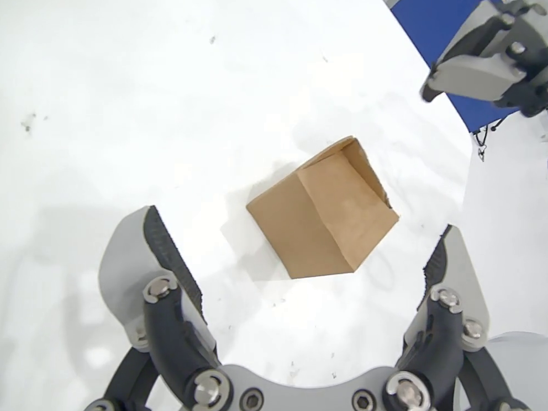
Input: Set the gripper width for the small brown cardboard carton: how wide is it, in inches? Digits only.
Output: 4.3
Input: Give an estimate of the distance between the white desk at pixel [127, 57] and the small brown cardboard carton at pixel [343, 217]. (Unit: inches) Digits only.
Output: 8.5
